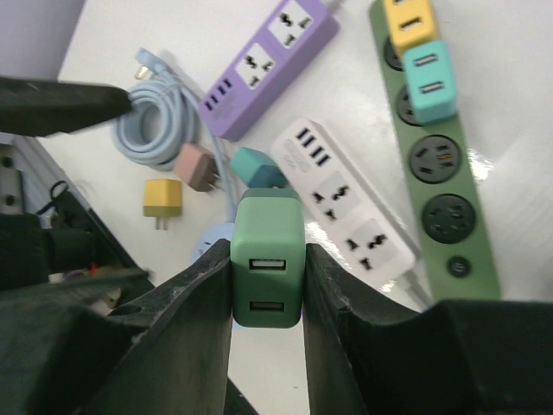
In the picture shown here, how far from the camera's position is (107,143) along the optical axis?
0.482 meters

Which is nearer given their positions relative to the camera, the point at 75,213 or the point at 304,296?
the point at 304,296

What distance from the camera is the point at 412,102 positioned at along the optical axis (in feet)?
0.693

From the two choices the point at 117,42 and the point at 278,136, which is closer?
the point at 278,136

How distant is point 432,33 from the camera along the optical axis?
0.679 ft

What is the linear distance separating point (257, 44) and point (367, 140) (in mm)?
139

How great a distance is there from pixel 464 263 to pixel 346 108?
0.163m

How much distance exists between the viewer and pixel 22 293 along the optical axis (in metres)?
0.139

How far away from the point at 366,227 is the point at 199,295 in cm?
21.0

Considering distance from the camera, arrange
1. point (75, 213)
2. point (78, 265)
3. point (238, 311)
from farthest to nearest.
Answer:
1. point (75, 213)
2. point (78, 265)
3. point (238, 311)

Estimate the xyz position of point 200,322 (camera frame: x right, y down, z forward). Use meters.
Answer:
(-0.018, 0.028, 0.080)

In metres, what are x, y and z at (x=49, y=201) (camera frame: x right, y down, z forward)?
(-0.377, -0.006, 0.564)

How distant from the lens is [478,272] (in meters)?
0.235

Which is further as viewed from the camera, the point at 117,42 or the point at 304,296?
the point at 117,42

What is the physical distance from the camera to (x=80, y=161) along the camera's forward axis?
51.5 cm

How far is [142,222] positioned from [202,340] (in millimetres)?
395

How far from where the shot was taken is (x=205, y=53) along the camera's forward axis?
39.2 cm

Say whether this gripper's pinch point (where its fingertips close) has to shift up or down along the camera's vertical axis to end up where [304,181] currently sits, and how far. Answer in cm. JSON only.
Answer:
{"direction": "up", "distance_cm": 3.9}

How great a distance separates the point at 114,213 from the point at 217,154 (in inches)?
8.37

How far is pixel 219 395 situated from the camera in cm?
11.1

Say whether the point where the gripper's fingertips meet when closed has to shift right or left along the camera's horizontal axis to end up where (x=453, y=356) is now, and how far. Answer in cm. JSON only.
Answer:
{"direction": "right", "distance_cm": 2.0}

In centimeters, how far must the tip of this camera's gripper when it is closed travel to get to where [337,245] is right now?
14.7

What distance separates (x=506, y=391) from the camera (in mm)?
29

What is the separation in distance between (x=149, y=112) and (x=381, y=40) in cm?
29.1

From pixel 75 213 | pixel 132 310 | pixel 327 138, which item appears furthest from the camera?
pixel 75 213

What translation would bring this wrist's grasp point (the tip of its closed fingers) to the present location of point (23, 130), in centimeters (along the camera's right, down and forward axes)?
(-11.0, -5.2, 0.2)

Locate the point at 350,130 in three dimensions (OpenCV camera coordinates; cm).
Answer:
(6.9, -6.8, 30.9)
